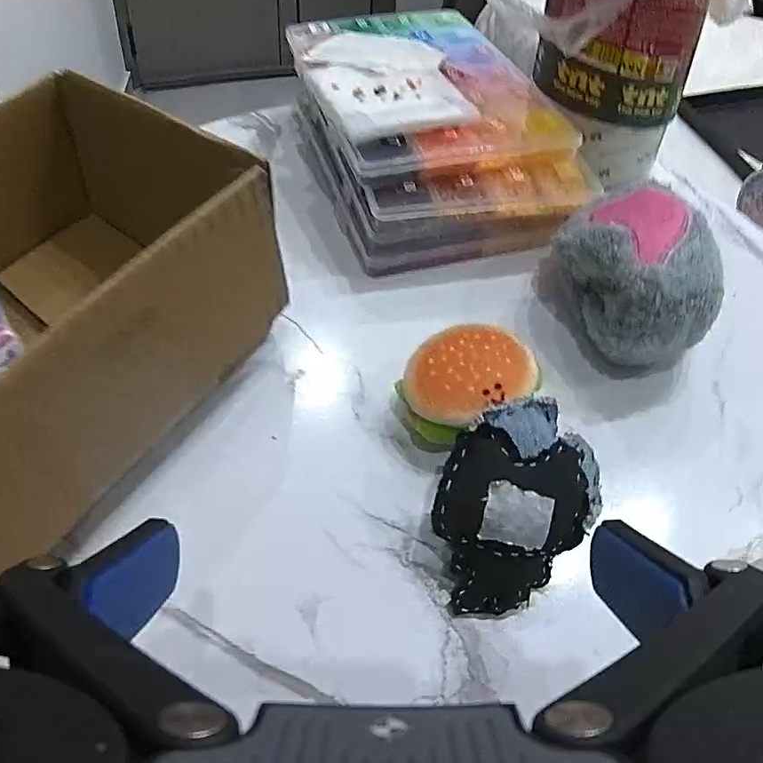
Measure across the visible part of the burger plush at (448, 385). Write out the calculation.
Physical size ≈ 6.0 cm
Edge pixels: (402, 415), (519, 341)
Size in the image = sqrt((519 - 402)^2 + (415 - 341)^2) = 138 px
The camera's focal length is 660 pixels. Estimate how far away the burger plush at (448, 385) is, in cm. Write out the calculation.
Distance = focal length * physical size / size in the image = 660 * 6.0 / 138 = 28.7 cm
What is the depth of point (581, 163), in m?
0.347
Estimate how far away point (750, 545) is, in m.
0.257
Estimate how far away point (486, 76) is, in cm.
37.2
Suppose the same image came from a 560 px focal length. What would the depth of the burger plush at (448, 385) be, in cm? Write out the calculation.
Distance = focal length * physical size / size in the image = 560 * 6.0 / 138 = 24.3 cm
